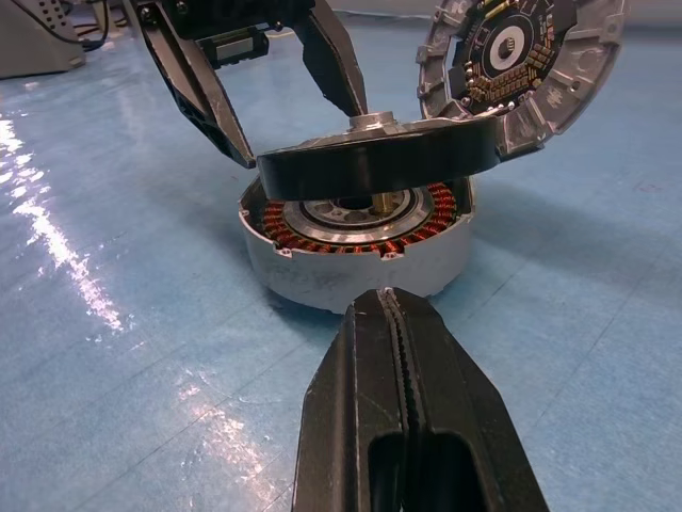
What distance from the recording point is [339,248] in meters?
0.147

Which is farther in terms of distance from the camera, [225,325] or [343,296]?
[225,325]

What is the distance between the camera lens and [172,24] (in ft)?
0.542

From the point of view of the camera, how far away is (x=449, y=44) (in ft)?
0.615

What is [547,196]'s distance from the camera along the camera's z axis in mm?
212

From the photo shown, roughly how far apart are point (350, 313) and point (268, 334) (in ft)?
0.252

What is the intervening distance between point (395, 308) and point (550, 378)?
2.85 inches

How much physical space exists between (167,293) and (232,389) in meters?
0.065

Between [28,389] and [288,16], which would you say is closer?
[28,389]

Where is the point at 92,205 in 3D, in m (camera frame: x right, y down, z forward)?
(-0.151, -0.030, 0.262)

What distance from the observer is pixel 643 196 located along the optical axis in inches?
7.98

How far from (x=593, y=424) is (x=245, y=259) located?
0.146 meters

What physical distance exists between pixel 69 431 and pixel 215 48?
16.9cm

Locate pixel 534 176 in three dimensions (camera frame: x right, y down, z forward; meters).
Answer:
(0.110, -0.043, 0.230)

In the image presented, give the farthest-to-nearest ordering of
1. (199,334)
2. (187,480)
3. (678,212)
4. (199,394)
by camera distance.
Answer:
1. (678,212)
2. (199,334)
3. (199,394)
4. (187,480)

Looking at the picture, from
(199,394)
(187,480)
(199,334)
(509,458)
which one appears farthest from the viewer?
(199,334)

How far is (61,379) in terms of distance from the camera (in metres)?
0.149

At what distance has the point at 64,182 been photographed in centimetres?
29.6

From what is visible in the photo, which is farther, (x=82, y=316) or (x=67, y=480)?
(x=82, y=316)

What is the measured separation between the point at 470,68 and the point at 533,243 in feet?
0.263

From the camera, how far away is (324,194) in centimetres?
11.5

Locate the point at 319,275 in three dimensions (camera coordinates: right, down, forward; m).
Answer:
(-0.005, 0.007, 0.138)

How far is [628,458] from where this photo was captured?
10.6 cm
